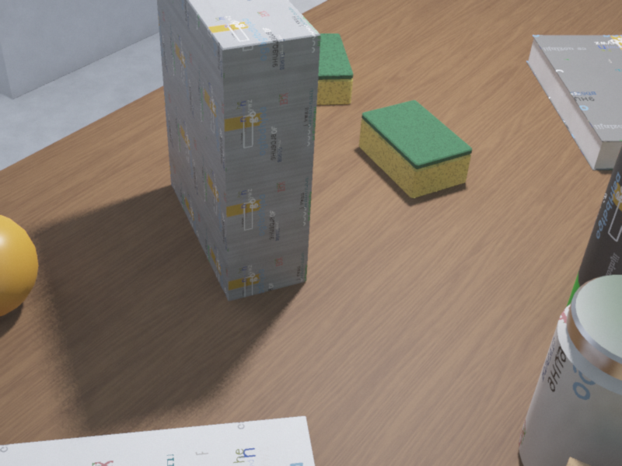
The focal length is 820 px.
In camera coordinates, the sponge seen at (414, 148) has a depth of 73.3 centimetres.
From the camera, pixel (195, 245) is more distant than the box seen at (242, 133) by 14.0 centimetres.
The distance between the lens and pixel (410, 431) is 54.3 centimetres.
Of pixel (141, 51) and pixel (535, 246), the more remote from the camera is pixel (141, 51).
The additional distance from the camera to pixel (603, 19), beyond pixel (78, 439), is 53.9 centimetres.
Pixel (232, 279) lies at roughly 61.5 centimetres from the camera.
